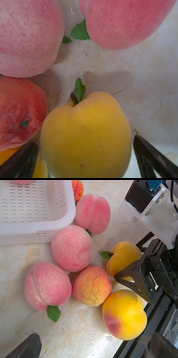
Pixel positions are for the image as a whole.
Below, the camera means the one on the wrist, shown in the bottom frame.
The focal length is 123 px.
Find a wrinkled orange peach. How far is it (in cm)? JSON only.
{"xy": [91, 285], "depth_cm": 20.5}
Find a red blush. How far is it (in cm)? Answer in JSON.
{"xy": [115, 324], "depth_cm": 20.3}
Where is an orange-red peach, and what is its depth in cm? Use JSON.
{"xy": [78, 187], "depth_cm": 28.0}
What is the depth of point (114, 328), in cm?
20.4
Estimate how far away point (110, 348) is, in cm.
24.5
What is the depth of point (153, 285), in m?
0.177
